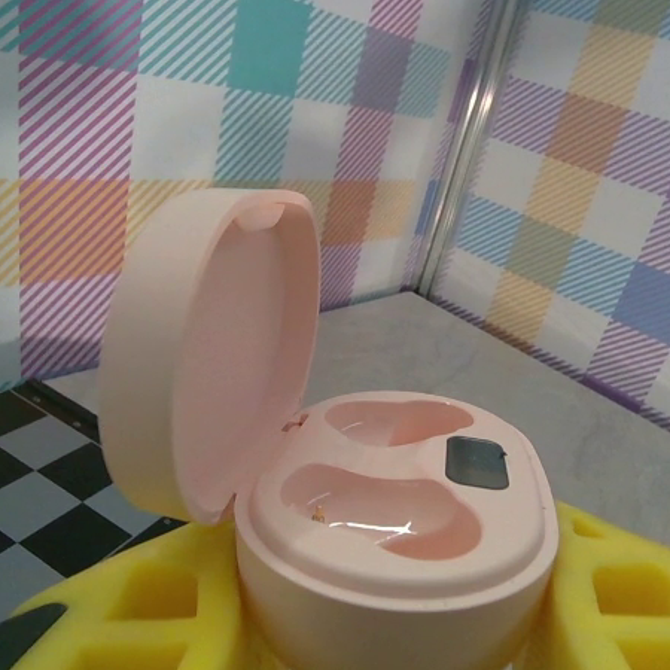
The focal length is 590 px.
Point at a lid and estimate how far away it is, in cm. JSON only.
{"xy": [215, 302], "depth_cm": 7.5}
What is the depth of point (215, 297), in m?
0.075
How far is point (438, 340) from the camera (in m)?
0.776
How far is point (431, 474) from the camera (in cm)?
7.6
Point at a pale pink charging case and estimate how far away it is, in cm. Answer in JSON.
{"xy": [383, 568], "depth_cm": 5.7}
